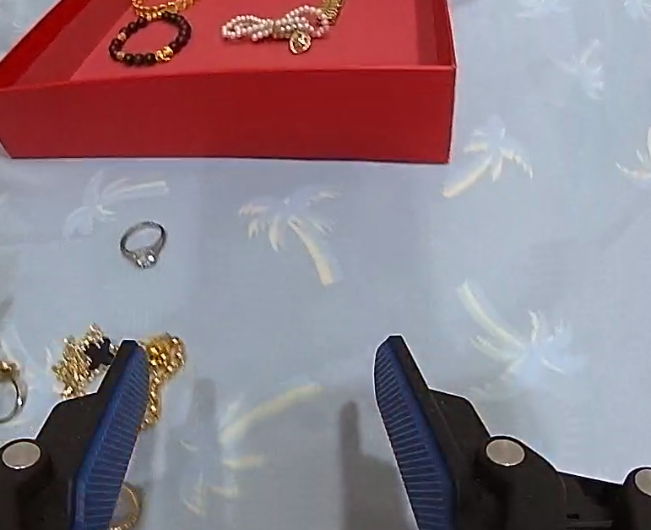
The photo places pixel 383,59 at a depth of 27.2 cm.
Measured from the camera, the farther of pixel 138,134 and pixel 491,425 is pixel 138,134.
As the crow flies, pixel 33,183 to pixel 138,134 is 6.8 cm.
